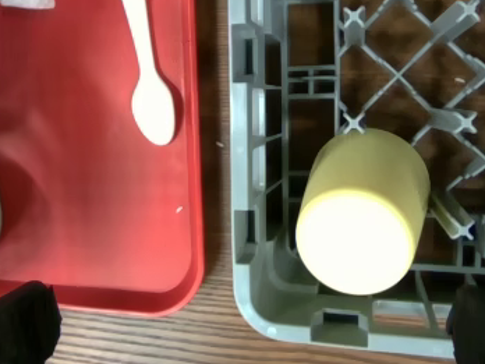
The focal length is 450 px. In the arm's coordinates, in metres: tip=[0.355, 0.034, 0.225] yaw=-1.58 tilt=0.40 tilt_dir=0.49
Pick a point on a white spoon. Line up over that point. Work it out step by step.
White spoon: pixel (151, 98)
Spot straight below the gripper: (304, 193)
Gap right in the picture: about -0.124 m
Gap up in the picture: about 0.047 m
Picture right, in the arm's axes = (cos(yaw), sin(yaw)) = (cos(-1.58), sin(-1.58)) = (-0.009, -1.000)
Picture up, in the arm's axes = (-sin(yaw), cos(yaw)) = (1.000, -0.009)
Move = gap right * picture right + gap up * picture up = -0.124 * (-0.009, -1.000) + 0.047 * (1.000, -0.009) = (0.048, 0.124) m
Goal = tip + move = (0.355, 0.034) + (0.048, 0.124) = (0.403, 0.158) m
Length of the move = sqrt(0.048^2 + 0.124^2) = 0.133 m
Lined up before the move (within 0.02 m)? 0.133 >= 0.02, so no
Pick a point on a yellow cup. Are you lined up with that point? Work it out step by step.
Yellow cup: pixel (364, 204)
Spot straight below the gripper: (304, 193)
Gap right in the picture: about 0.027 m
Gap up in the picture: about -0.002 m
Picture right, in the arm's axes = (cos(yaw), sin(yaw)) = (cos(-1.58), sin(-1.58)) = (-0.009, -1.000)
Picture up, in the arm's axes = (-sin(yaw), cos(yaw)) = (1.000, -0.009)
Move = gap right * picture right + gap up * picture up = 0.027 * (-0.009, -1.000) + (-0.002) * (1.000, -0.009) = (-0.002, -0.027) m
Goal = tip + move = (0.355, 0.034) + (-0.002, -0.027) = (0.353, 0.007) m
Length of the move = sqrt((-0.002)^2 + (-0.027)^2) = 0.027 m
Lined up (within 0.02 m)? 0.027 >= 0.02, so no
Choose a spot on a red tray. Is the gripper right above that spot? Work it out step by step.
Red tray: pixel (98, 190)
Spot straight below the gripper: (304, 193)
Gap right in the picture: about -0.177 m
Gap up in the picture: about -0.027 m
Picture right, in the arm's axes = (cos(yaw), sin(yaw)) = (cos(-1.58), sin(-1.58)) = (-0.009, -1.000)
Picture up, in the arm's axes = (-sin(yaw), cos(yaw)) = (1.000, -0.009)
Move = gap right * picture right + gap up * picture up = -0.177 * (-0.009, -1.000) + (-0.027) * (1.000, -0.009) = (-0.025, 0.177) m
Goal = tip + move = (0.355, 0.034) + (-0.025, 0.177) = (0.330, 0.211) m
Length of the move = sqrt((-0.025)^2 + 0.177^2) = 0.179 m
Lined up (within 0.02 m)? 0.179 >= 0.02, so no
